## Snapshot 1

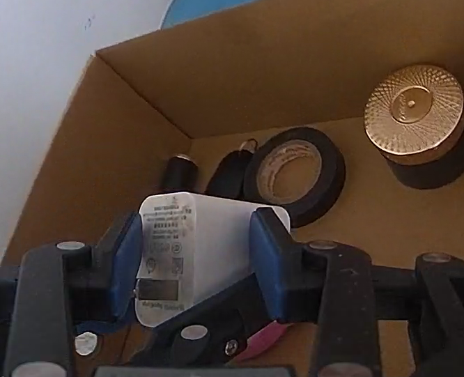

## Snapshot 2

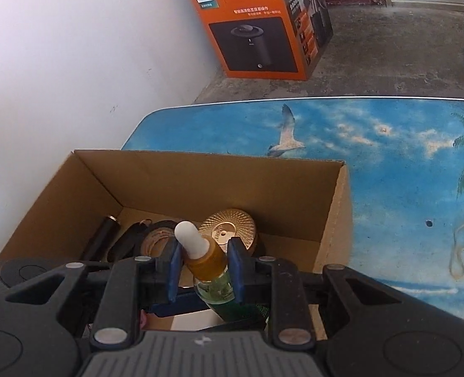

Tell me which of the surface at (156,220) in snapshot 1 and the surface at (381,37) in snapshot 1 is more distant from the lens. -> The surface at (381,37) in snapshot 1
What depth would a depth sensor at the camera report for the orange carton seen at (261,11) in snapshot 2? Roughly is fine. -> Roughly 1076 millimetres
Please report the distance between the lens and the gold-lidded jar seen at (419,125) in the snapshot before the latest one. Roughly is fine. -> Roughly 265 millimetres
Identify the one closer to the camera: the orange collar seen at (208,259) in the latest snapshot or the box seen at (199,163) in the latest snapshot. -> The orange collar
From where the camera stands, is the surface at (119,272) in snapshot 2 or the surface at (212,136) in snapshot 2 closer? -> The surface at (119,272) in snapshot 2
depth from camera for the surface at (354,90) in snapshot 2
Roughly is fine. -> Roughly 1135 millimetres
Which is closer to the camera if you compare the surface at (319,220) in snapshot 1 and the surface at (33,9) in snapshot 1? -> The surface at (319,220) in snapshot 1
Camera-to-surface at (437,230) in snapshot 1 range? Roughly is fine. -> Roughly 281 millimetres
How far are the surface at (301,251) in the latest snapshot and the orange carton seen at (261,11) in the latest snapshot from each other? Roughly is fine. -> Roughly 1079 millimetres
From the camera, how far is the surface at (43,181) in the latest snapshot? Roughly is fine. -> Roughly 872 millimetres
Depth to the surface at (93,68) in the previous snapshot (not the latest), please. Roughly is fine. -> Roughly 347 millimetres
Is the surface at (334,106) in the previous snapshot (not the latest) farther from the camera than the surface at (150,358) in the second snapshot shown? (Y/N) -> Y
